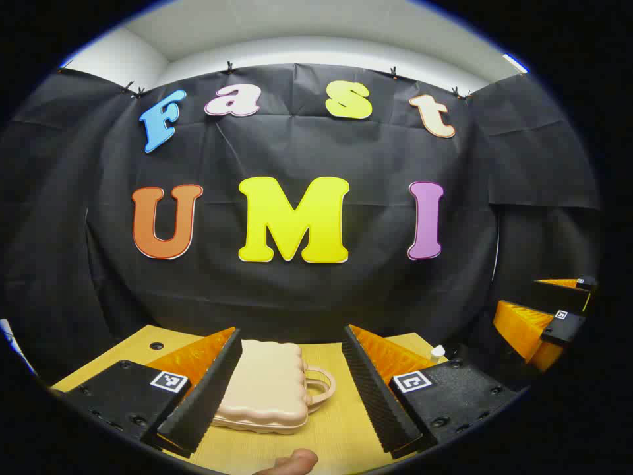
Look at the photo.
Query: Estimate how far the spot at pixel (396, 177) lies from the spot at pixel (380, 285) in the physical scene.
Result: 39.6 cm.
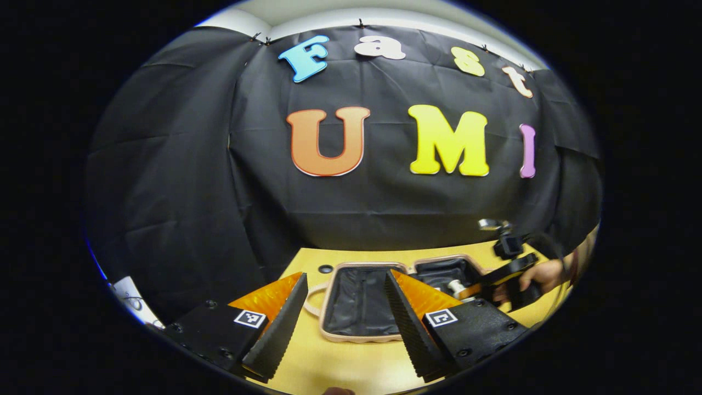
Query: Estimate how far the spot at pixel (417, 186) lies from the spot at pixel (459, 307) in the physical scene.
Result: 53.5 cm.
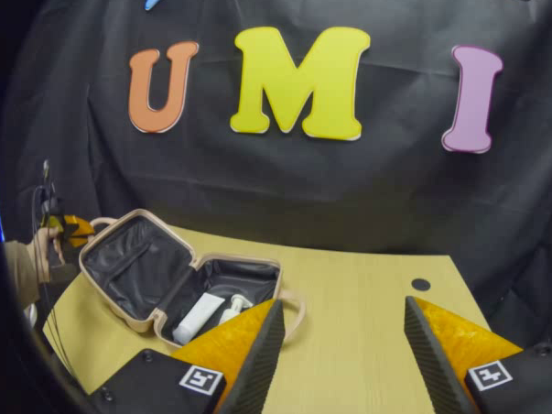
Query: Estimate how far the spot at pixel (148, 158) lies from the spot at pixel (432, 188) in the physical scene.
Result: 89.0 cm.
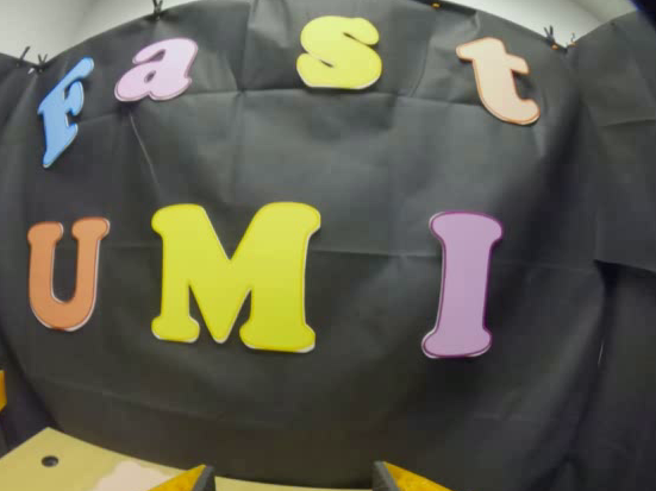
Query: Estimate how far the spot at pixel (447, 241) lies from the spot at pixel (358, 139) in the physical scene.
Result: 28.8 cm.
